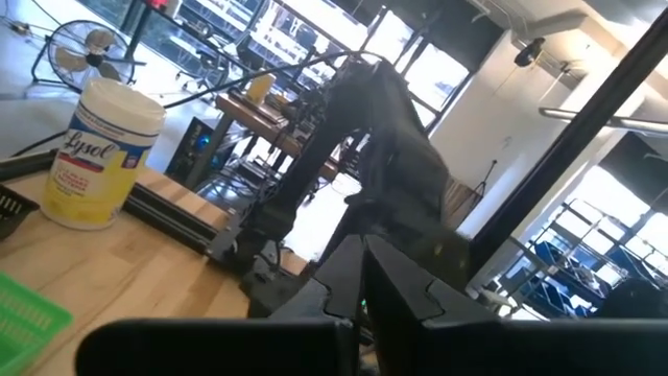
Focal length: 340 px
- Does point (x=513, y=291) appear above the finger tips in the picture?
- No.
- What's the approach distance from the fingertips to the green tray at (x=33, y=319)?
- Roughly 17.4 centimeters.
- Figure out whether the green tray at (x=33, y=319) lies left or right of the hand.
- Pretty sure it's left.
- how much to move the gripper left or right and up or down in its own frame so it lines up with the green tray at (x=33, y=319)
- It's 31.4 centimeters to the left and 17.9 centimeters down.
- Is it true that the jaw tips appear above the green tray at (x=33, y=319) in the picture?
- Yes.
